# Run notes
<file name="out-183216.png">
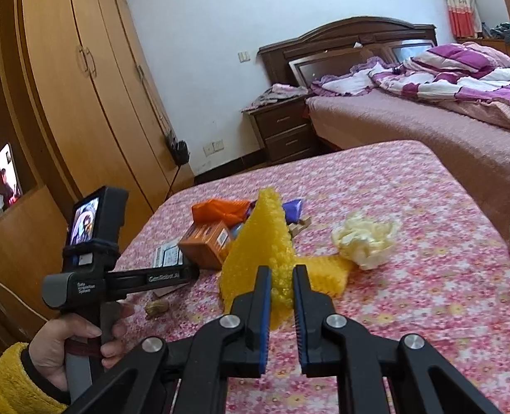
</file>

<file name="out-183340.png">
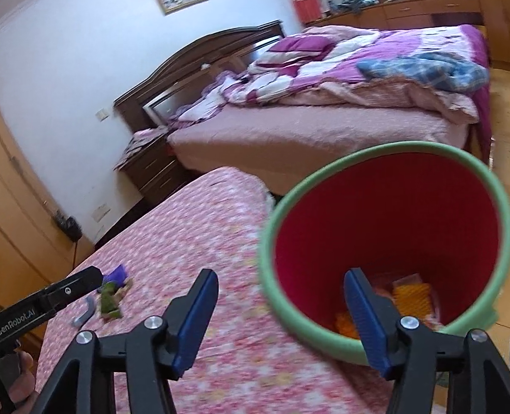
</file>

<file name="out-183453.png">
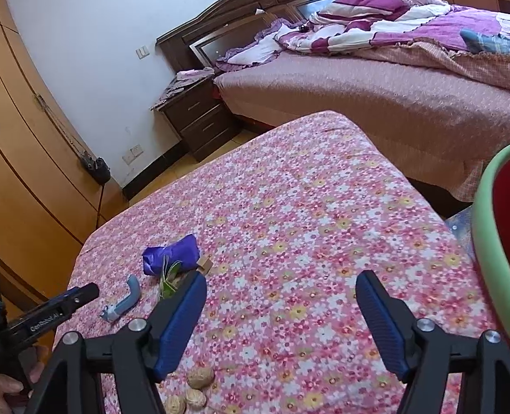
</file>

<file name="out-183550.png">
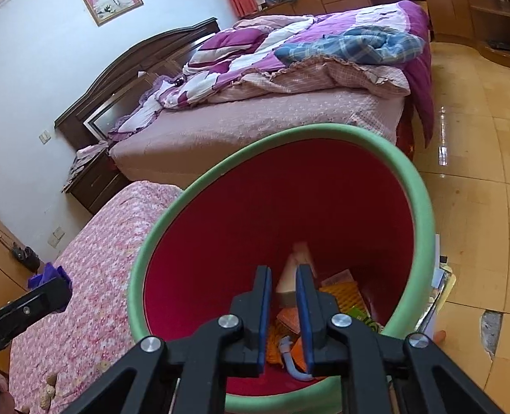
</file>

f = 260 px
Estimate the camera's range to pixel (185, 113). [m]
roughly 1.21m
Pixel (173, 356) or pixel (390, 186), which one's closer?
pixel (173, 356)
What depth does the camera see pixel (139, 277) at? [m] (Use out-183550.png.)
roughly 0.21m
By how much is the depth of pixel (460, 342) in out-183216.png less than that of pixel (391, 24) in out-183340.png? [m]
1.84m
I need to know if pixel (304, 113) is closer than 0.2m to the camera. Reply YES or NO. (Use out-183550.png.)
NO
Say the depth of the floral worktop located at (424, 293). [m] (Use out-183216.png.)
roughly 0.17m
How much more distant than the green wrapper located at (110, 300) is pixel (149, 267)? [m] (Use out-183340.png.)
roughly 0.06m
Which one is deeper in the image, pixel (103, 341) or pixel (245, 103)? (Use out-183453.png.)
pixel (245, 103)
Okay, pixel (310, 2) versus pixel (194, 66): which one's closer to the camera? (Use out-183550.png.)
pixel (194, 66)
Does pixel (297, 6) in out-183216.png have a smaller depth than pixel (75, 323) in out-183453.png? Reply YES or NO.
NO
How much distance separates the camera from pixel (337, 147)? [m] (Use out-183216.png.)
roughly 1.59m
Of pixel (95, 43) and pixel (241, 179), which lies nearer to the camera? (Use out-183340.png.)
pixel (241, 179)
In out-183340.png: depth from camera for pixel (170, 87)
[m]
roughly 2.06m
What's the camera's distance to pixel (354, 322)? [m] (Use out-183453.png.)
roughly 0.15m
